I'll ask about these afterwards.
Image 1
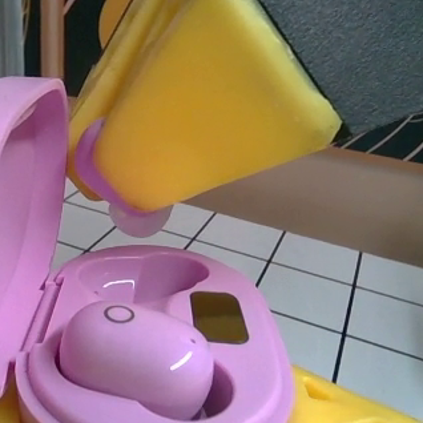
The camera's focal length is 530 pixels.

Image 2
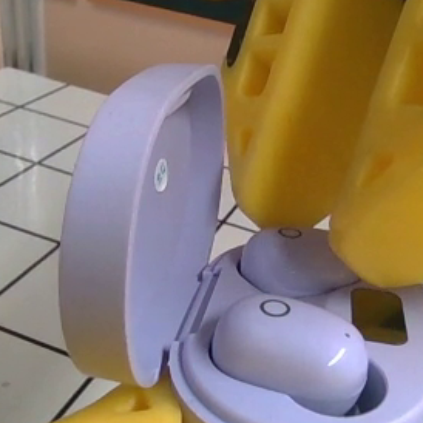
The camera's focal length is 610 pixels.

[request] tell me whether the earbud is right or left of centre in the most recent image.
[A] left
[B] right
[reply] B
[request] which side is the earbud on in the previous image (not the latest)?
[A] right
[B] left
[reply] B
